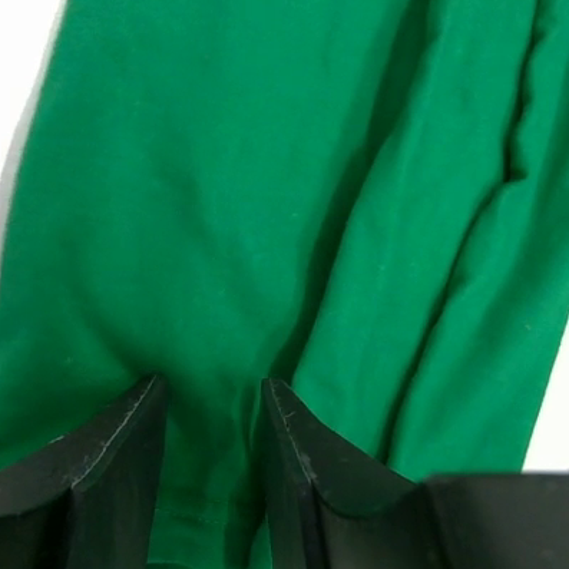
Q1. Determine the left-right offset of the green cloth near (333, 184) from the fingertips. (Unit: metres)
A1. 0.036 m to the right

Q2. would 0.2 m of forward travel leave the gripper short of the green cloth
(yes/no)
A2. no

